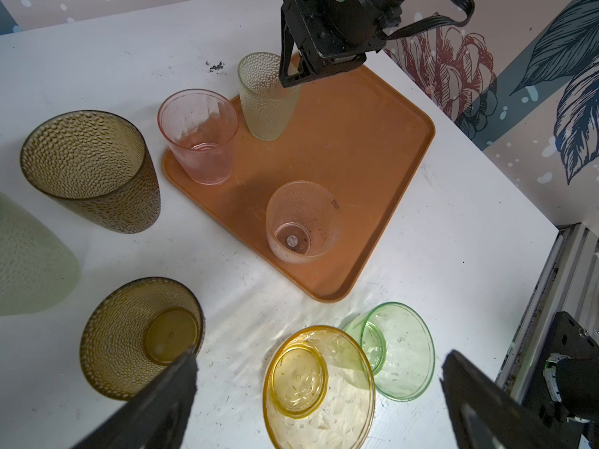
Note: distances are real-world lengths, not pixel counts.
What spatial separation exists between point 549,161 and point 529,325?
0.973 ft

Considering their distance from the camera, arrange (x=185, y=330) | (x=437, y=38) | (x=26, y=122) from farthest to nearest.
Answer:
(x=437, y=38) → (x=26, y=122) → (x=185, y=330)

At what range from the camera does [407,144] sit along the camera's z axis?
416 mm

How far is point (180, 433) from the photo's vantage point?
0.291 ft

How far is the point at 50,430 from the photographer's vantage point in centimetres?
21.8

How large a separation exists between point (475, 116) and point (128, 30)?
0.630m

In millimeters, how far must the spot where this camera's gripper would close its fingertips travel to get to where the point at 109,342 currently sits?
185

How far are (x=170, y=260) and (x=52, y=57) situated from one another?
297 mm

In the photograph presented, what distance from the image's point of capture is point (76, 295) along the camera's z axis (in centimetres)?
25.3

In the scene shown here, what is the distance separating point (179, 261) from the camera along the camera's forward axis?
0.281 metres

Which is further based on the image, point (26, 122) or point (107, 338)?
point (26, 122)

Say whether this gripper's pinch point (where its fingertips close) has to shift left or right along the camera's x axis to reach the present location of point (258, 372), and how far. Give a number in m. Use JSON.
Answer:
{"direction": "left", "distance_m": 0.046}

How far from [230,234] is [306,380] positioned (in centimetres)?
17.0

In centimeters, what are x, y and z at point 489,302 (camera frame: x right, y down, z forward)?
(27.4, 10.5, 34.3)

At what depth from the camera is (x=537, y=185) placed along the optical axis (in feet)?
1.547

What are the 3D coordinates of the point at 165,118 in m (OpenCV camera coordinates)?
(-0.130, -0.098, 0.256)

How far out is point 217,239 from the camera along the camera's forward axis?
298 mm

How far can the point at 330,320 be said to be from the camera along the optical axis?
29.1 centimetres

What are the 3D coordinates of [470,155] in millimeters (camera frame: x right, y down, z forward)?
(323, -121, 447)

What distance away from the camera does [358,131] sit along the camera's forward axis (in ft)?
1.319

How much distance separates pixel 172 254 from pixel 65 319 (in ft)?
0.316

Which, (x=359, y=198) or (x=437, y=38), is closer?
(x=359, y=198)

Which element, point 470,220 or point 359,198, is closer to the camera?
point 359,198

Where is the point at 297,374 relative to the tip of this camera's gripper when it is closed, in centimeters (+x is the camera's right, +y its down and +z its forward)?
(-0.8, 9.5, 16.8)

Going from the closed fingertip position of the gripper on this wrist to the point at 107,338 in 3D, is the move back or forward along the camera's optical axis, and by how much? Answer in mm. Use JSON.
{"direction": "forward", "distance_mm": 105}

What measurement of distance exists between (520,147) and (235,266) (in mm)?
566

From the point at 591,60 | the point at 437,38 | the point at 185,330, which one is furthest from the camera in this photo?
the point at 437,38
